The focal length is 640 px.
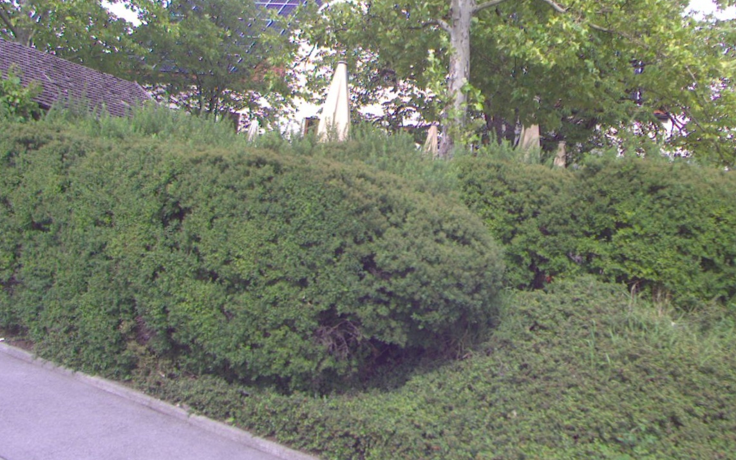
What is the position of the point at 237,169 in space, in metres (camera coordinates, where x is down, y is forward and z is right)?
(-0.36, 4.09, -0.81)

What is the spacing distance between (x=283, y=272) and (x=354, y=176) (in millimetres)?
689

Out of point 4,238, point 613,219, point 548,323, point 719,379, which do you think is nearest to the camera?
point 719,379

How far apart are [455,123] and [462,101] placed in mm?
327

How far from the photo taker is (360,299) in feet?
11.4

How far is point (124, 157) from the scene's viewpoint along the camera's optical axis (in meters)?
4.76

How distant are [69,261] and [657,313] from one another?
4.22 meters

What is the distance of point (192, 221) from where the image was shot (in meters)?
4.16

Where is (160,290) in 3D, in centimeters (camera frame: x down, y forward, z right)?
(39, 437, -137)

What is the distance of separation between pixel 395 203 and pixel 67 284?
276 cm

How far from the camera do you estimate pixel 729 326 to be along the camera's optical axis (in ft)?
13.5

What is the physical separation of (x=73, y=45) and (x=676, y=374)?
17194 millimetres

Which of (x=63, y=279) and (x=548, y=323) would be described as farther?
(x=63, y=279)

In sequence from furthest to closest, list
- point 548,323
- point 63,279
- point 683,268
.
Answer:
point 63,279
point 683,268
point 548,323

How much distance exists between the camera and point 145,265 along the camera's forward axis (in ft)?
14.5

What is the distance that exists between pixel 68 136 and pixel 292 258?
2.87 meters

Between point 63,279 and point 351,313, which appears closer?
point 351,313

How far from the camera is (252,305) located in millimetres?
3850

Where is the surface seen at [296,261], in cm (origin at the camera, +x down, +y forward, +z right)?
(17, 370, -40)

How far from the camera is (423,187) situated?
404 centimetres

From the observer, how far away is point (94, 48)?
17.5 metres

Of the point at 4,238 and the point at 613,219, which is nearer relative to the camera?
the point at 613,219

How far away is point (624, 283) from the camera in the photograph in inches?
191
